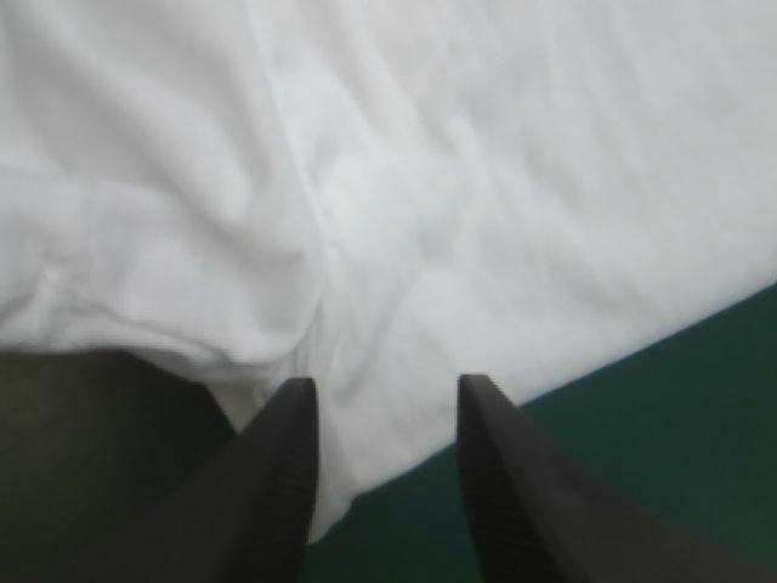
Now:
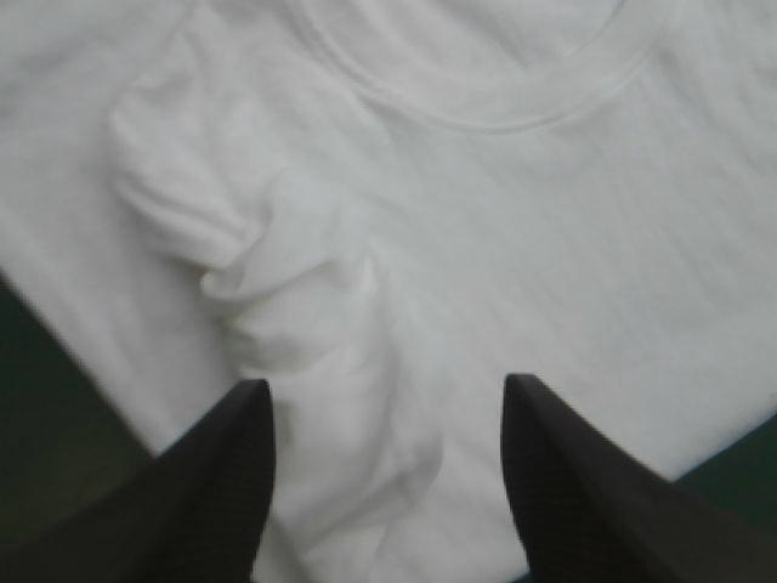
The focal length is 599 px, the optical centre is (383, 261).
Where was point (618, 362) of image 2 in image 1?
[744, 99]
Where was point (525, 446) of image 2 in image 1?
on the gripper
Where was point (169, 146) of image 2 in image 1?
out of view
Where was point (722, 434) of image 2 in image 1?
out of view
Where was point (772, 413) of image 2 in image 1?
out of view
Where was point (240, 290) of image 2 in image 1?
out of view
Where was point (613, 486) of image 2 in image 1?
on the gripper
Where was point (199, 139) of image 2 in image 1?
out of view
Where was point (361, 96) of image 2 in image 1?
out of view
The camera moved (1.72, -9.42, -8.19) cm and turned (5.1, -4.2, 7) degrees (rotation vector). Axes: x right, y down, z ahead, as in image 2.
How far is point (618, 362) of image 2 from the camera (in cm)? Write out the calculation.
In image 1: (744, 99)
Lens distortion: small
Corrected for the turn = (744, 99) rotated by (-5.1, 4.2, -7) degrees = (777, 103)
Parallax in y = 103 - 362 = -259 px
Pixels from centre = 103 - 261 = -158 px
Depth = (focal length * move down - pixels from centre * move ahead) / parallax = (599 * (-9.42) - (-158) * (-8.19)) / (-259) = (-5642.58 - 1294.02) / (-259) = -6936.6 / (-259) = 26.8 cm
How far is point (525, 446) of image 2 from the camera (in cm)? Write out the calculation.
In image 1: it moves with the camera, so can't triangulate
Depth by eye ≈ 10.2 cm
